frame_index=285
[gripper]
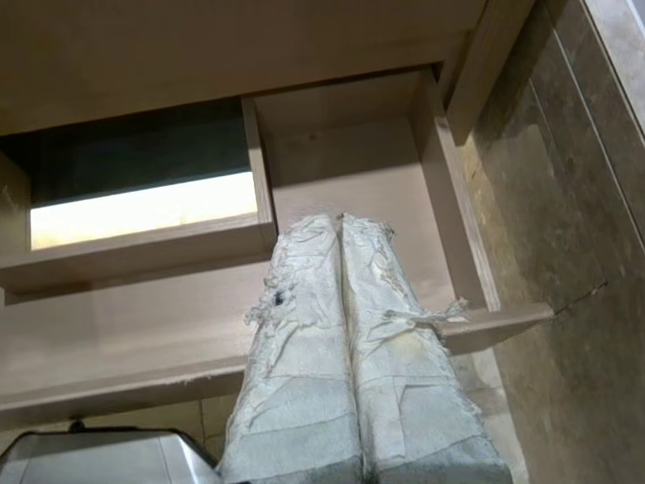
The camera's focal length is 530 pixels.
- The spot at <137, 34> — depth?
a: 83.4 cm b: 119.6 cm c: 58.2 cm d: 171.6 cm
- c
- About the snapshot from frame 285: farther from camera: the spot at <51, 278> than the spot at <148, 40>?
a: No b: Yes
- b
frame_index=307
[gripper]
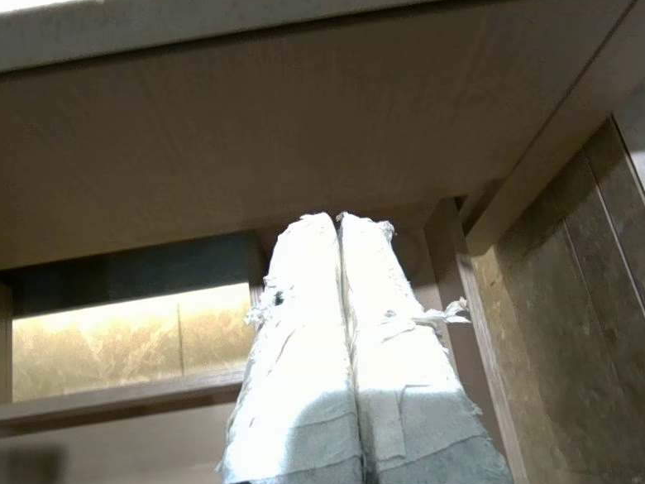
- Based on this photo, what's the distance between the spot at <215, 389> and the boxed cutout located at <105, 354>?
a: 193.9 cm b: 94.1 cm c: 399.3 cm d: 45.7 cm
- d
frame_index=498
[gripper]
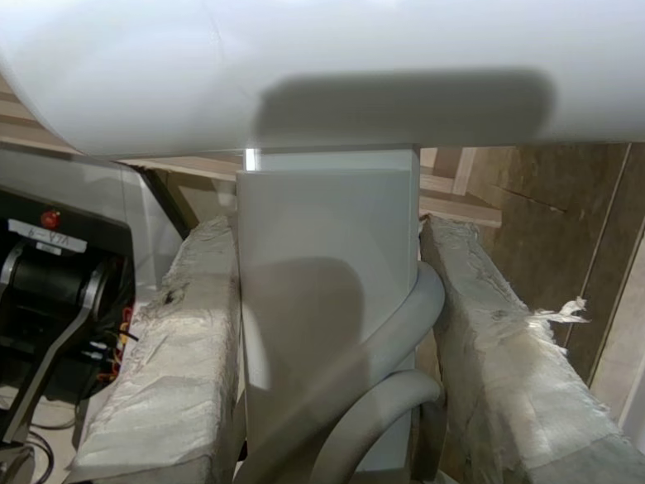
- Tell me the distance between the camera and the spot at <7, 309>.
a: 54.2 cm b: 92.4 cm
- b
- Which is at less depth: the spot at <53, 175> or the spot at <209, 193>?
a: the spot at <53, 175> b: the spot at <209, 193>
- a
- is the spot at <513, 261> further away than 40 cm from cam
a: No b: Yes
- b
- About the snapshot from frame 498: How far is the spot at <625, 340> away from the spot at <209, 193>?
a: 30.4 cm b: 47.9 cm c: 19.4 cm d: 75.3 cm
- d
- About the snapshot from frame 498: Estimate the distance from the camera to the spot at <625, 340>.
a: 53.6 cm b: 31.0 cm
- a
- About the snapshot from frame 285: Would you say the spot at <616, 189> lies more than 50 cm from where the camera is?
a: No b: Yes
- b
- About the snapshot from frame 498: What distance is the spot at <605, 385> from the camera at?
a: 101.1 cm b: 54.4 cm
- b
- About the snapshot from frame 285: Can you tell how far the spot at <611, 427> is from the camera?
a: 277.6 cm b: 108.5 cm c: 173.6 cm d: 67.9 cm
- d
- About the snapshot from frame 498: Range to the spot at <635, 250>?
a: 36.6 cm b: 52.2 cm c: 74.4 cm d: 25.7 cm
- b
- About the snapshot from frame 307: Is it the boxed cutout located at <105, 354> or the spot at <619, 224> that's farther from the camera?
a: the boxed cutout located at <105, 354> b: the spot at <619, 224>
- a
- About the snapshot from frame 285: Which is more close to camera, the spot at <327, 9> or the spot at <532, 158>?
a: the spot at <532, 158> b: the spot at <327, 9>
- b
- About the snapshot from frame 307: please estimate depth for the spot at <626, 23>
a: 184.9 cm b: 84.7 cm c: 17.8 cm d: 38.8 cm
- d
